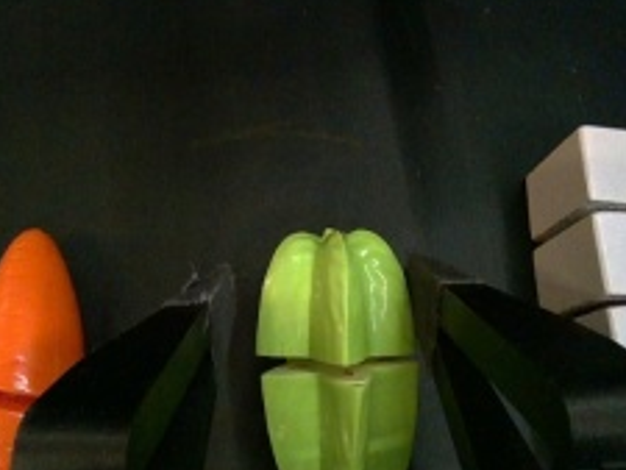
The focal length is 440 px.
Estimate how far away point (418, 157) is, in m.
0.181
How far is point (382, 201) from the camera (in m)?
0.174
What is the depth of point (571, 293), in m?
0.154
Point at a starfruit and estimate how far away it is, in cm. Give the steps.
Position in the image: (340, 412)
Endpoints: (266, 395), (416, 382)
Apparent span = sqrt((416 - 266)**2 + (395 - 382)**2) = 151 px
Physical span ~ 4.4 cm
Distance = focal length * physical span / apparent span = 440 * 4.4 / 151 = 12.8 cm
